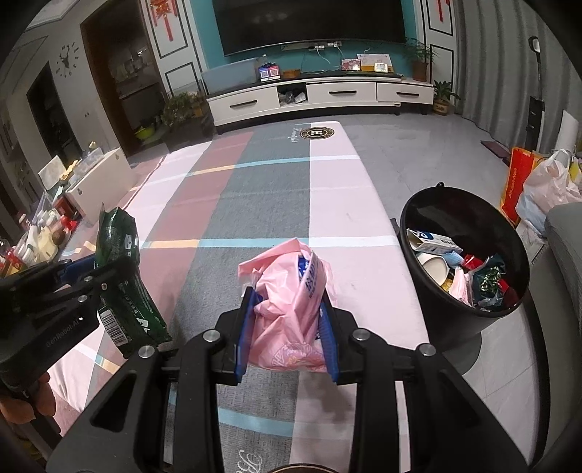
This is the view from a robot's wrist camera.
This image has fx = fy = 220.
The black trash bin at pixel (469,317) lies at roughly 165 millimetres from the camera.
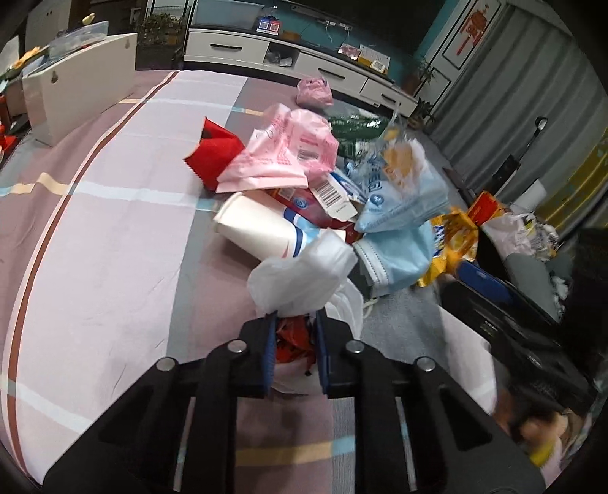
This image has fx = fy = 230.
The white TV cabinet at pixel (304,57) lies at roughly 1338 millimetres from the camera.
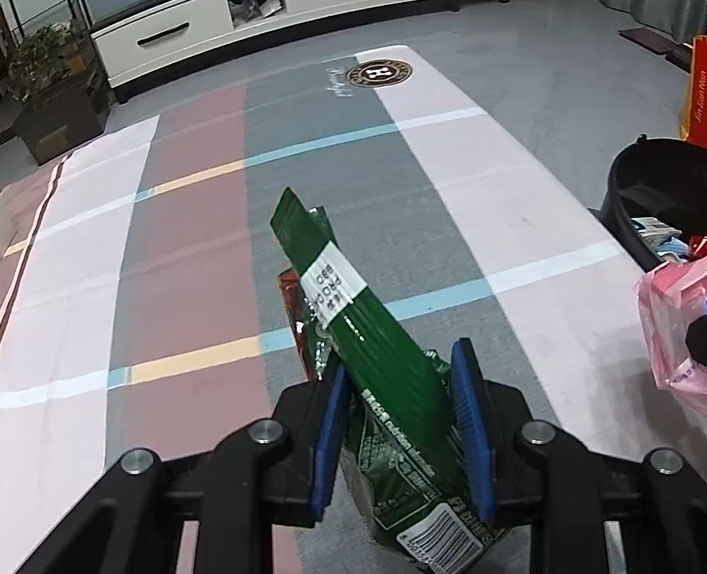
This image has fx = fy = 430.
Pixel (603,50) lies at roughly 1366 millimetres from the camera.
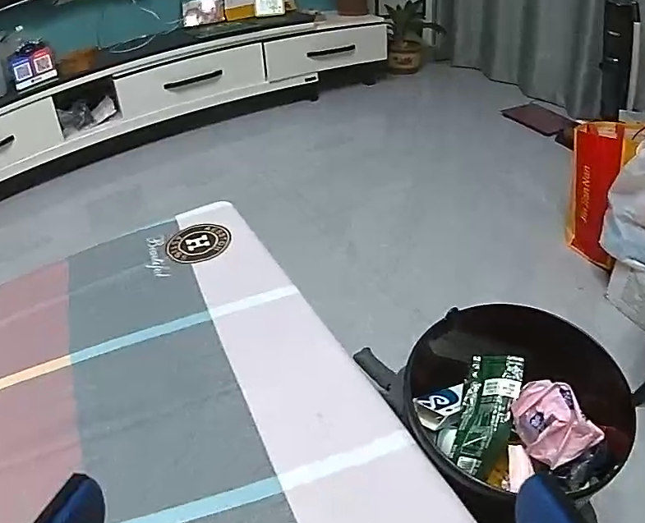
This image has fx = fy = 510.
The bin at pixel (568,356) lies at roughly 476 millimetres from the camera.
